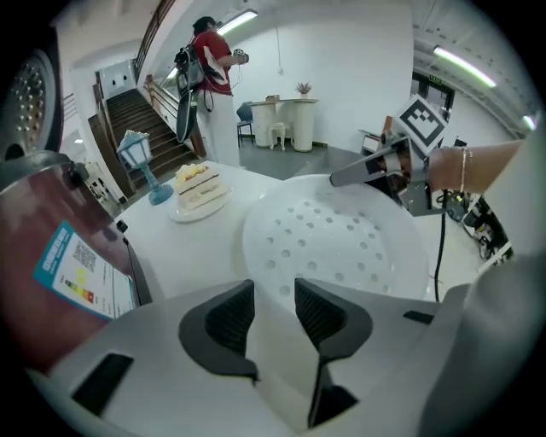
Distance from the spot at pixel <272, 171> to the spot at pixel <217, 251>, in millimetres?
1403 mm

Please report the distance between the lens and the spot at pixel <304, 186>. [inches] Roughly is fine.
9 in

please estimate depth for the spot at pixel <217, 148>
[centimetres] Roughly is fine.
107 cm

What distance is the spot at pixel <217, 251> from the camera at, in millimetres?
172 mm

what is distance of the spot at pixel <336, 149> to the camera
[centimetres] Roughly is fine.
190 cm

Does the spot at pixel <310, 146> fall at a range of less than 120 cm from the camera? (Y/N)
N

